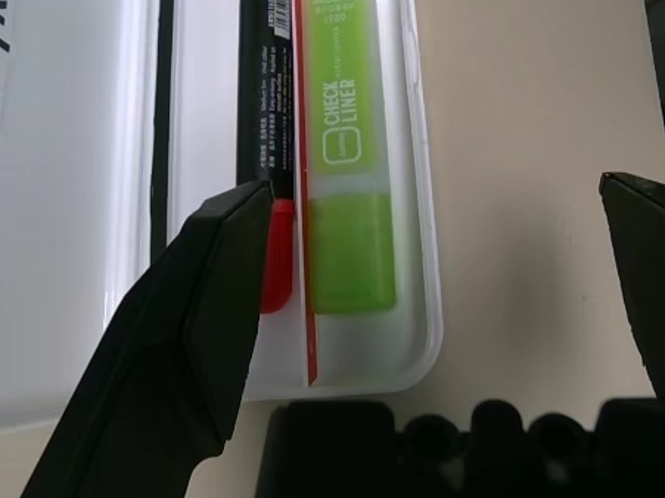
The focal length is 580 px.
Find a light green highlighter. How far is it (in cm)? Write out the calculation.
Position in the image: (350, 177)
Edges: (307, 151), (385, 147)
Size in pixels = √((385 − 307)² + (151 − 147)²) = 78 px
Physical size ≈ 2.4 cm
Depth = focal length × physical size / size in pixels = 580 × 2.4 / 78 = 17.8 cm
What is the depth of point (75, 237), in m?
0.159
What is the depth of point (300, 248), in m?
0.170
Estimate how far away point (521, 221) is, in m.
0.179
